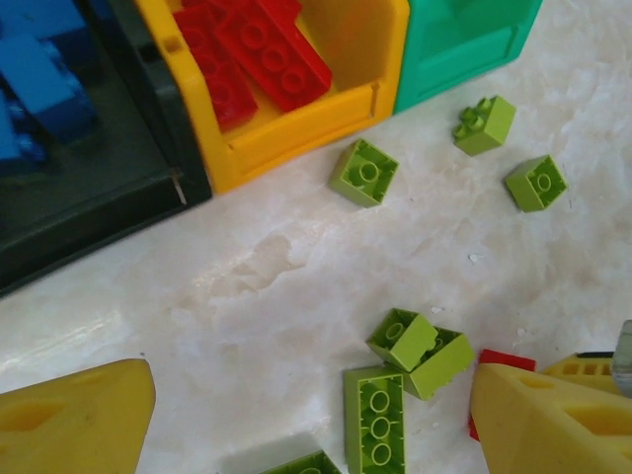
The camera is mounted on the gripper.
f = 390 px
**To spot the green bin seen at (x=464, y=49) near the end of an edge-to-edge sweep of the photo, should the sweep begin at the left or right edge?**
left

**If the wrist turned the camera toward the green bin seen at (x=464, y=49), would it be turning left or right?**
right

